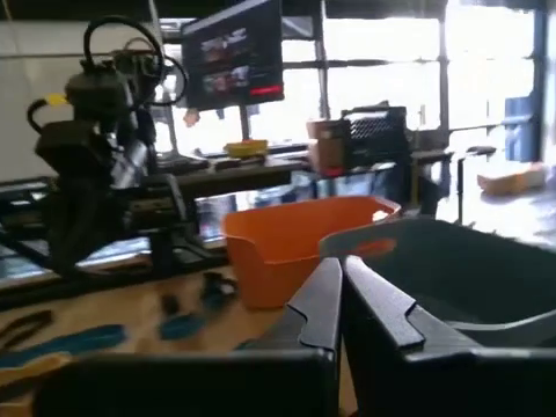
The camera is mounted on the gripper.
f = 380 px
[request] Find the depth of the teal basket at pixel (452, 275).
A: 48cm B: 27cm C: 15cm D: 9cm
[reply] A
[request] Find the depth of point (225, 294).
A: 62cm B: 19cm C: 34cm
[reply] A
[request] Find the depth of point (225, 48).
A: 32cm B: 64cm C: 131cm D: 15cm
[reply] C
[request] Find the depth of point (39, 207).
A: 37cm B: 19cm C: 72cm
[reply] A
